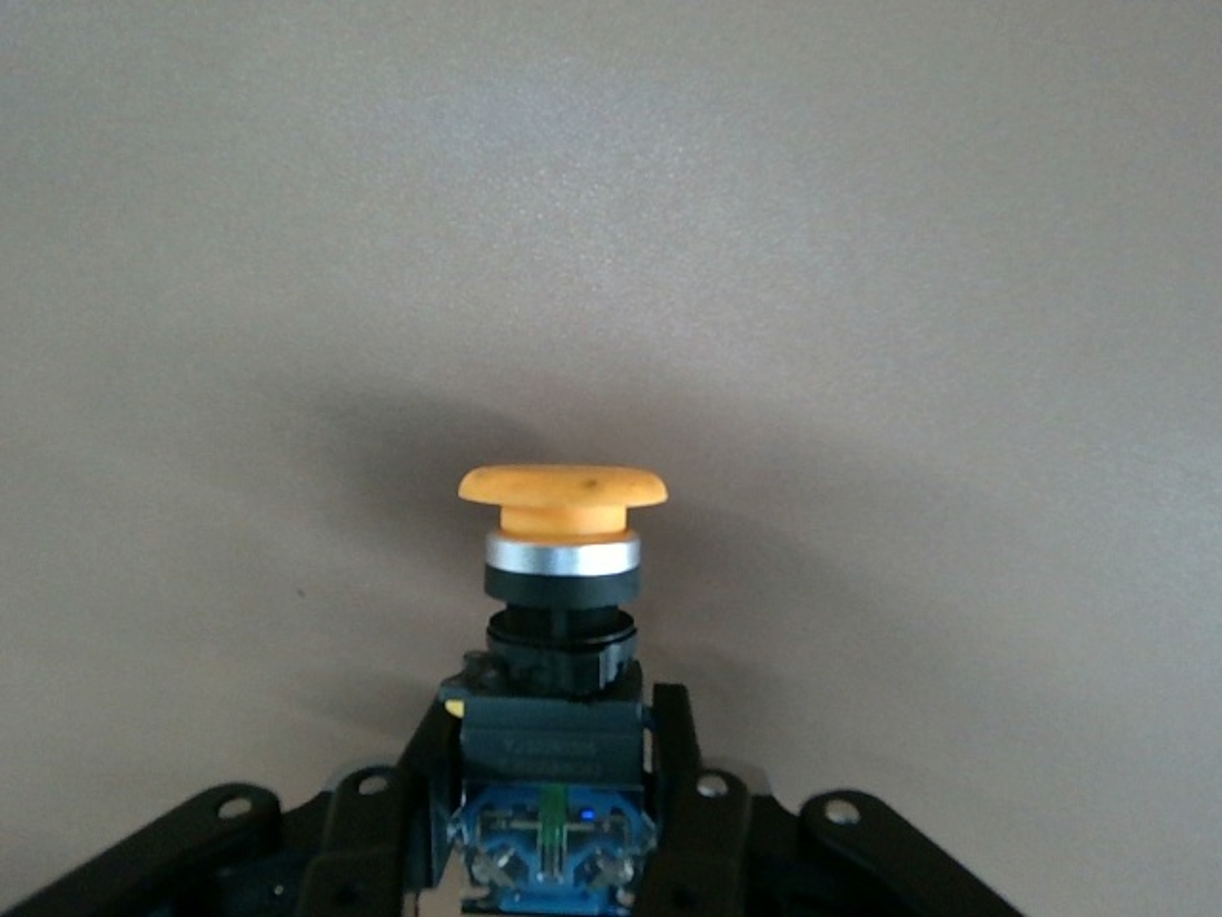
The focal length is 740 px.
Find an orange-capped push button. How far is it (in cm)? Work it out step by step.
Pixel: (558, 505)
Endpoints: (562, 465), (562, 543)
Apparent size = 543 − 465 = 78 px
Physical size ≈ 1.4 cm
Depth = focal length × physical size / apparent size = 740 × 1.4 / 78 = 13.3 cm
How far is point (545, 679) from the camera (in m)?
0.13
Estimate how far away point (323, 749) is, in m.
0.18
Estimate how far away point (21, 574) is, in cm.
17.4
